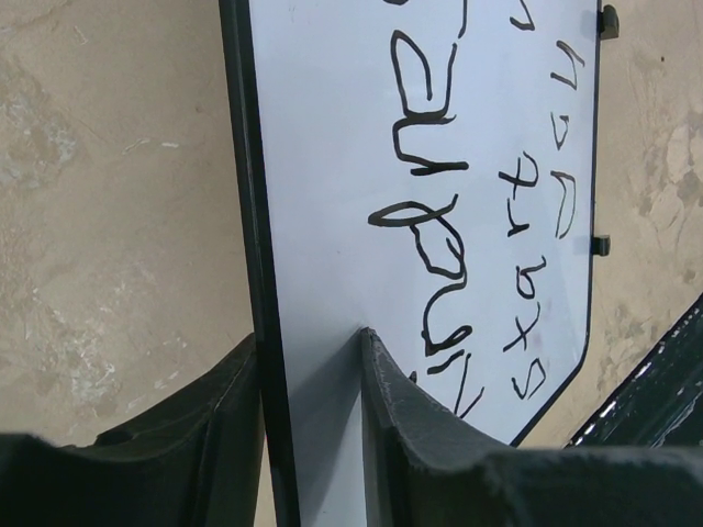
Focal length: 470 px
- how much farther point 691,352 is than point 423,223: 0.246 m.
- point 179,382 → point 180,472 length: 0.255 m.
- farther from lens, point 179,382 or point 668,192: Point 668,192.
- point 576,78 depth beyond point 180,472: 0.205 m.
